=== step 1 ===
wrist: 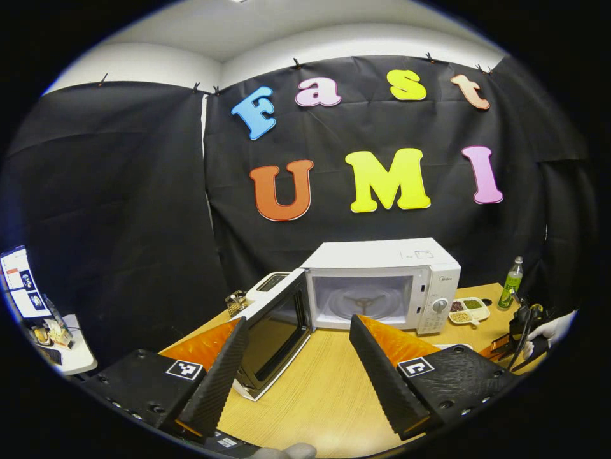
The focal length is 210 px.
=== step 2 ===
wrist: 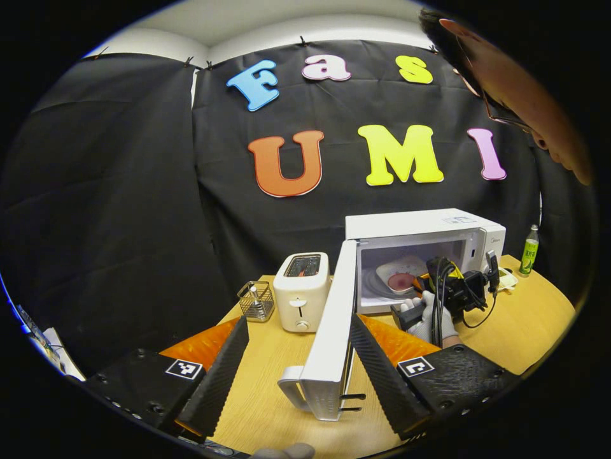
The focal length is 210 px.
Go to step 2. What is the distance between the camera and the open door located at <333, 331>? 14.4 cm.
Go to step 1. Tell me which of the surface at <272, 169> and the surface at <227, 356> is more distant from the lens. The surface at <272, 169>.
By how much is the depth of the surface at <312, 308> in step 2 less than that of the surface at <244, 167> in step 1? 50.8 cm.
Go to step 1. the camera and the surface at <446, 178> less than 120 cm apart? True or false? True.
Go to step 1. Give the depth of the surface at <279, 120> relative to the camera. 84.3 cm.
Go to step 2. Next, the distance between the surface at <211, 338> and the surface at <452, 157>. 97.3 cm.
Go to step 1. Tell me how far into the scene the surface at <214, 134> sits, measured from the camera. 91.9 cm.
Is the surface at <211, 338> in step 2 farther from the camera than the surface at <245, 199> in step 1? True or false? False.
